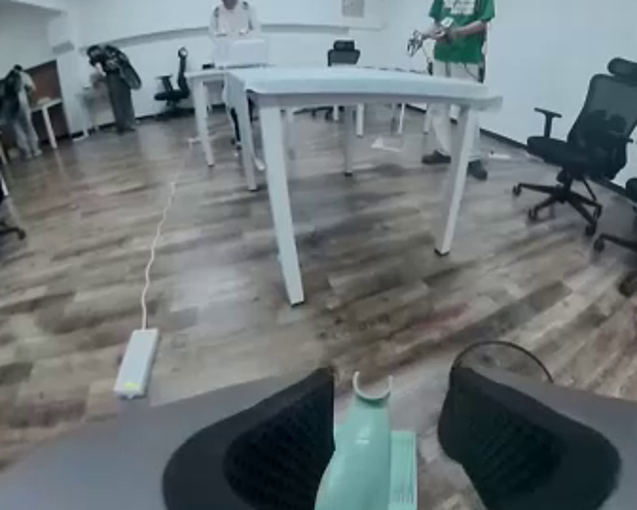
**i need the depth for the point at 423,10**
3541 mm

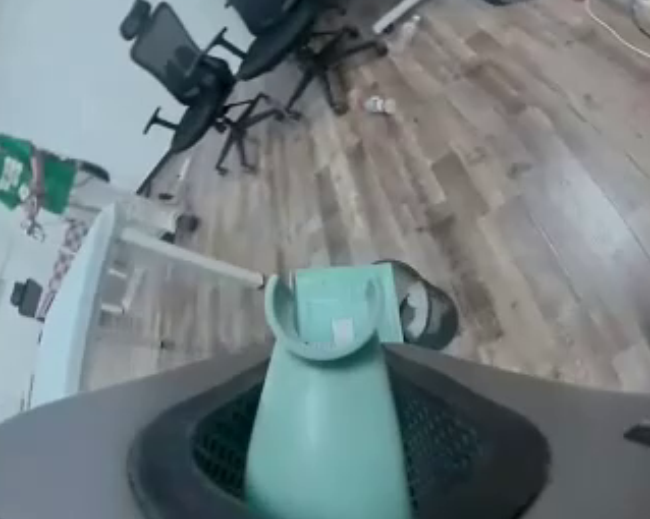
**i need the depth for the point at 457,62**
1023 mm

